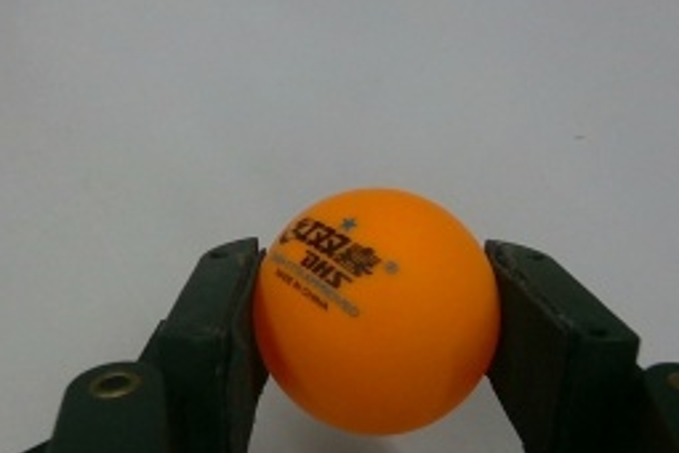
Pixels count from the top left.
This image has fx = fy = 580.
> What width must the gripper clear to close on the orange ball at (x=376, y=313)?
3.2 centimetres or so.
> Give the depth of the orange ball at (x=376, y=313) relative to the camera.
Depth: 6.5 centimetres.
